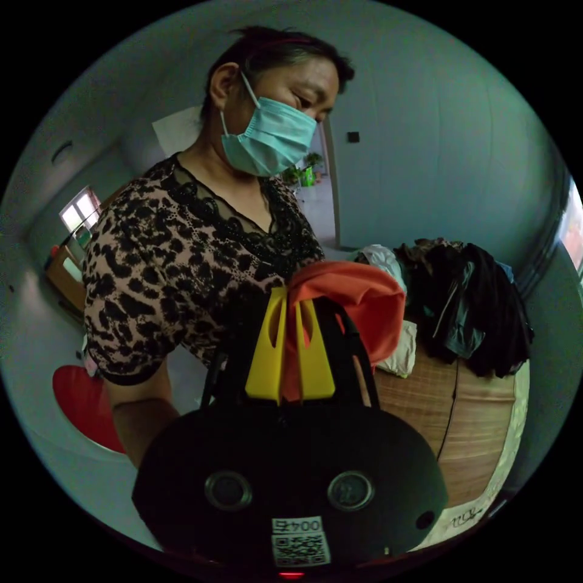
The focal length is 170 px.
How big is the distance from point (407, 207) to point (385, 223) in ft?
0.904

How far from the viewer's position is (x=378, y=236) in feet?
5.214

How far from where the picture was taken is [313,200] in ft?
9.985

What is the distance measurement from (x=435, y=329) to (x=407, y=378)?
27.9cm

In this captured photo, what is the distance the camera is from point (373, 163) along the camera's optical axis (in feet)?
3.407

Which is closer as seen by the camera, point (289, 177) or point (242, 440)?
point (242, 440)

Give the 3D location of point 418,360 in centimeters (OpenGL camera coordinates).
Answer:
(63.5, -33.0, -67.2)

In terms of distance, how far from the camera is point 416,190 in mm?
1046

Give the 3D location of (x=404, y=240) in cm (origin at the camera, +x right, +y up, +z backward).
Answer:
(116.2, 56.0, -147.7)

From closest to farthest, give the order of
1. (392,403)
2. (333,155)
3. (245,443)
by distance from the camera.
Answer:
1. (245,443)
2. (392,403)
3. (333,155)

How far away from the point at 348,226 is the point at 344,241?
215 mm

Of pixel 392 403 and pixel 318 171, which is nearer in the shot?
pixel 392 403

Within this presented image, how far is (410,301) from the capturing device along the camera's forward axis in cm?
81.8

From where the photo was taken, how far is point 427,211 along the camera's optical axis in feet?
3.712

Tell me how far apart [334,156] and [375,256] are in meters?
0.948

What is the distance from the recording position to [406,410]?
1.810ft

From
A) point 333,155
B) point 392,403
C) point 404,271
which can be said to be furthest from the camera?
point 333,155

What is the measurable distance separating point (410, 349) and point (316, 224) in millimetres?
2291

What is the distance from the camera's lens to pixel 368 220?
1.488 m

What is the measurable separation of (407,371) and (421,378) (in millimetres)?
123

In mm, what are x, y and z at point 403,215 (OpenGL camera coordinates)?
(1050, 743, -1289)

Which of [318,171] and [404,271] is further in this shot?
[318,171]

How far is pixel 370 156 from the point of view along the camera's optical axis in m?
1.006
